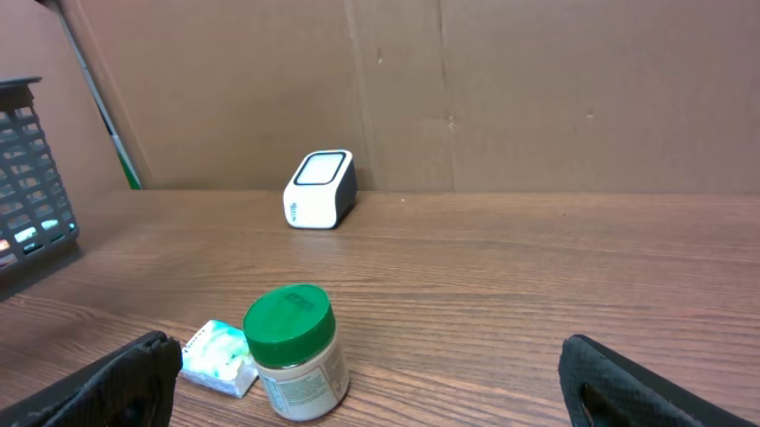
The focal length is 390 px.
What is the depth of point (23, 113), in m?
0.547
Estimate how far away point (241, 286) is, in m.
0.481
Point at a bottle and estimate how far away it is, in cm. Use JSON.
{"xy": [289, 322], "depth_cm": 27.3}
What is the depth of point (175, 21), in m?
0.722
